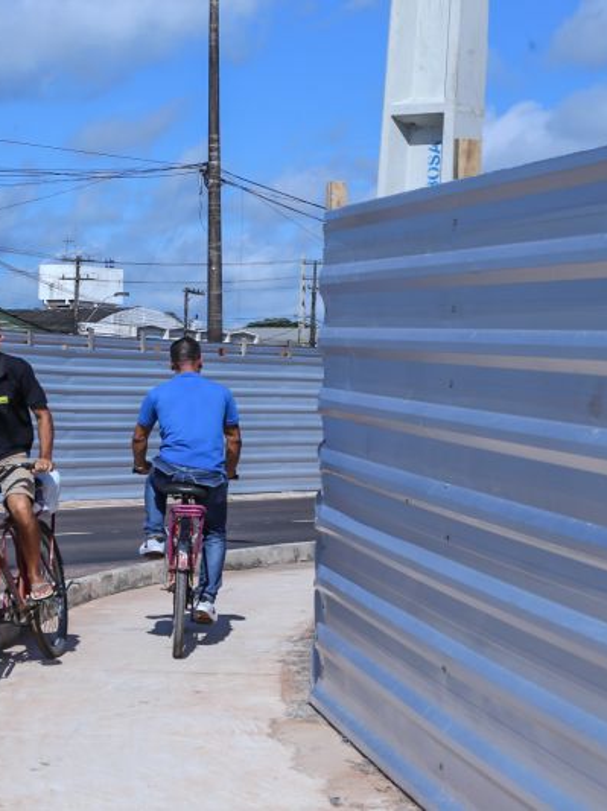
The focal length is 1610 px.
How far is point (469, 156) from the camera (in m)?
6.242
